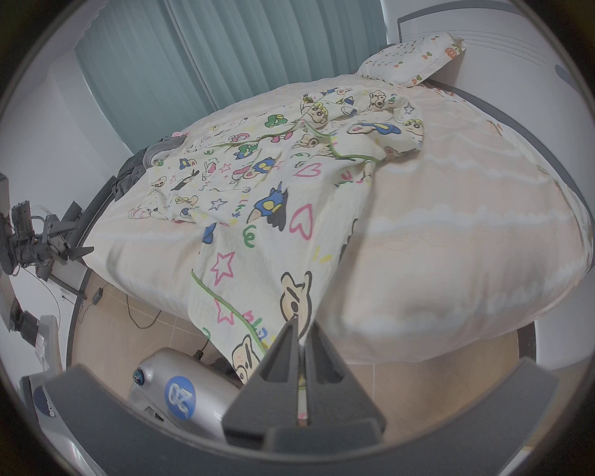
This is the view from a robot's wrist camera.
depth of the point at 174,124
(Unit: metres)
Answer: Approximately 1.320 metres
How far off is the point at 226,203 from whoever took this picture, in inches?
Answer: Approximately 6.8 inches
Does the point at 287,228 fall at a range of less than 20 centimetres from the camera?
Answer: Yes
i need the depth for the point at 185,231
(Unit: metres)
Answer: Approximately 0.173 metres
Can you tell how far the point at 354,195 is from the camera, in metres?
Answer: Approximately 0.113 metres
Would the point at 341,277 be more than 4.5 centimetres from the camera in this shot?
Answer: Yes
